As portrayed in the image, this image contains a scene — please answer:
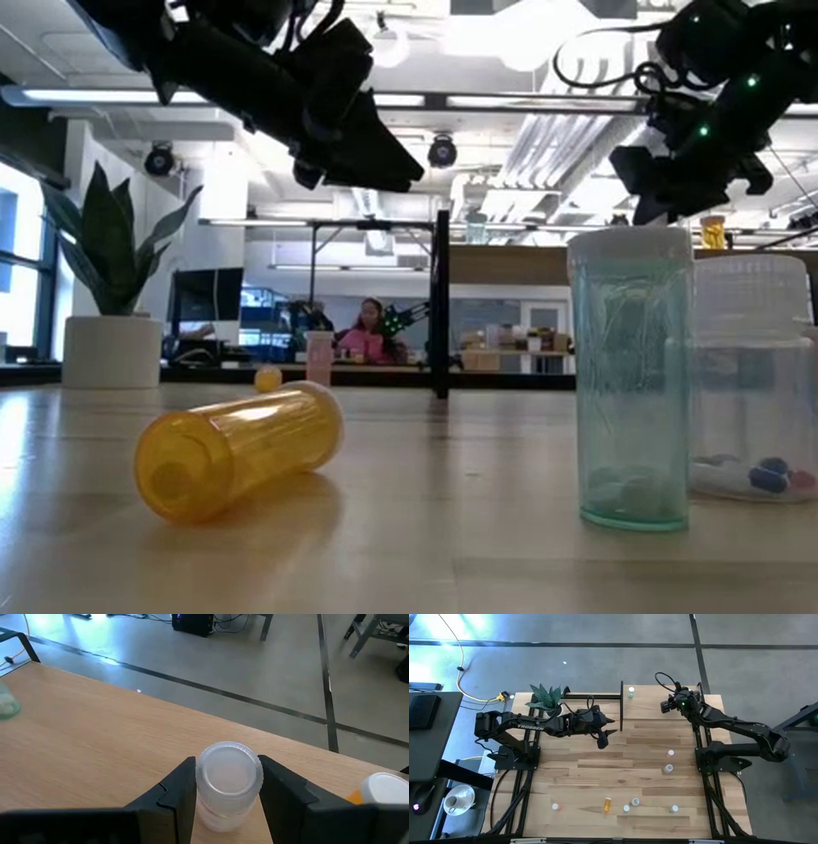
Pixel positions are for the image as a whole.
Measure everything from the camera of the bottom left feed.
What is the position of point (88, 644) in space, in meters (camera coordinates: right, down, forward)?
(-1.230, -0.861, 2.098)

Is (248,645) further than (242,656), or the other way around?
(248,645)

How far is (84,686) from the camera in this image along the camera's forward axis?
0.710 ft

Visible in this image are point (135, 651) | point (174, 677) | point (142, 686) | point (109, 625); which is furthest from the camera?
point (109, 625)

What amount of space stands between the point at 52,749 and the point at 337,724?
1914 millimetres

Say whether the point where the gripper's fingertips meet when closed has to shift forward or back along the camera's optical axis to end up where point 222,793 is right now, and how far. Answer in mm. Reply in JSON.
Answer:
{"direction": "back", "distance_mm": 20}

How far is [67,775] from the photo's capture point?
5.96 inches

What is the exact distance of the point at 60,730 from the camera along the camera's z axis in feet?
0.581

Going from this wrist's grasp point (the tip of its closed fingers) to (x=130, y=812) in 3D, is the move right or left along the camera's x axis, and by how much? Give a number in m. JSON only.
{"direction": "left", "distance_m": 0.024}

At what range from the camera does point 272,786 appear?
0.270 ft

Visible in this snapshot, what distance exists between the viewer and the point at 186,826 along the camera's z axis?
7.8 centimetres

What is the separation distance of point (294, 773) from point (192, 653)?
2.272 meters

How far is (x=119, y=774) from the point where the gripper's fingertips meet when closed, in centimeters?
9.4

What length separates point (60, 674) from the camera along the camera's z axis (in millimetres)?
225

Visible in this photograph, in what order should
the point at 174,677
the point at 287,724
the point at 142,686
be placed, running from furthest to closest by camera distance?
the point at 174,677, the point at 142,686, the point at 287,724

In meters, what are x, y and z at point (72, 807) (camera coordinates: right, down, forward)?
(-0.092, 0.053, 0.138)

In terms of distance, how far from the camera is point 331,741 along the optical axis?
1.555 metres

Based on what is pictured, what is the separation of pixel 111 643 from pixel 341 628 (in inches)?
128.71

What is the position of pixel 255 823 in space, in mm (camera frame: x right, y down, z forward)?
(33, 66, 144)

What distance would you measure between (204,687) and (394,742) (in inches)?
62.47

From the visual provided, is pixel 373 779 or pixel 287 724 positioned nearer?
pixel 373 779

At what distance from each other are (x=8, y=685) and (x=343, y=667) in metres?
2.807

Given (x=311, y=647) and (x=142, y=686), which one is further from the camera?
(x=311, y=647)

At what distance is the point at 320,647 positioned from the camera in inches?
102.29

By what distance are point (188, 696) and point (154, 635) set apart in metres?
1.130

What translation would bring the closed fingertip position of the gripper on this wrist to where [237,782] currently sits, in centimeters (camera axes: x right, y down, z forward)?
(0.2, 0.5, -1.8)

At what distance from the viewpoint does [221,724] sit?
0.667 feet
